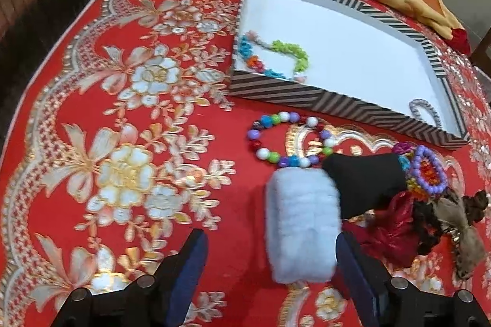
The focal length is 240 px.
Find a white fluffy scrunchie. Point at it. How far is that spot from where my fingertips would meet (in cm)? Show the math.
Where the fingertips would meet: at (270, 240), depth ≈ 13.1 cm
White fluffy scrunchie: at (304, 222), depth ≈ 15.6 cm
Ahead = object depth - fingertip depth = 15.6 - 13.1 = 2.5 cm
Right of the fingertips ≈ 2.2 cm
Down from the fingertips ≈ -0.6 cm
Total distance = sqrt(ahead^2 + right^2 + down^2) = sqrt(2.5^2 + 2.2^2 + (-0.6)^2) = 3.4 cm
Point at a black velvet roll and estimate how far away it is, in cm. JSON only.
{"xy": [367, 182], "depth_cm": 17.9}
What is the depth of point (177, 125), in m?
0.195
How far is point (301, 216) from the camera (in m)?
0.158
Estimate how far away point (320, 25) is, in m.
0.290
